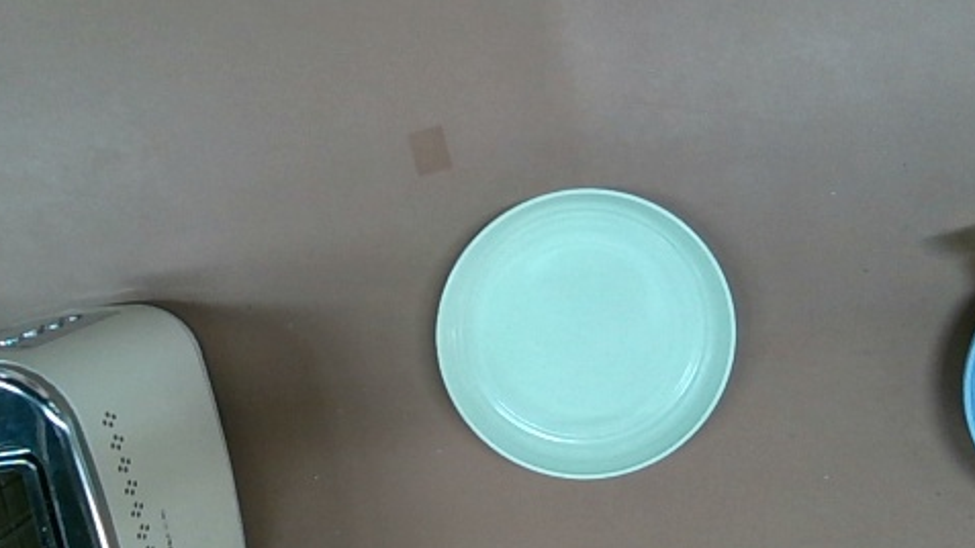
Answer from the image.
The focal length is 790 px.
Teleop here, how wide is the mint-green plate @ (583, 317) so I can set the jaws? Maybe 20.0 cm.
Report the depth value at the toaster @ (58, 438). Maybe 39.1 cm.
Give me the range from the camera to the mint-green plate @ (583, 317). 54.4 cm, roughly.
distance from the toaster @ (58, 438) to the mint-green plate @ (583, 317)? Looks like 32.5 cm.
